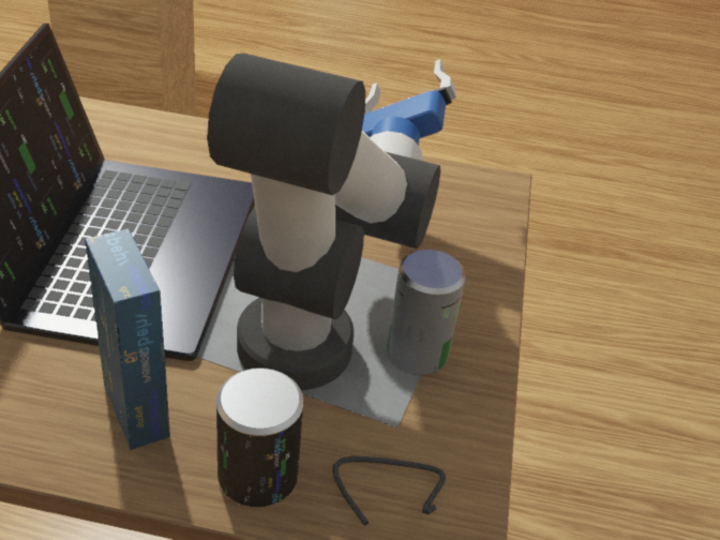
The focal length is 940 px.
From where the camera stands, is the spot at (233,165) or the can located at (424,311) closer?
The spot at (233,165)

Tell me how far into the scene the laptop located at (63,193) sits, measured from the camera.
About 1095 mm

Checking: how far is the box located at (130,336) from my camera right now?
About 781 mm

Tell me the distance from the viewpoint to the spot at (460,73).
About 2917 mm

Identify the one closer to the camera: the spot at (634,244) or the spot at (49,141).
The spot at (49,141)

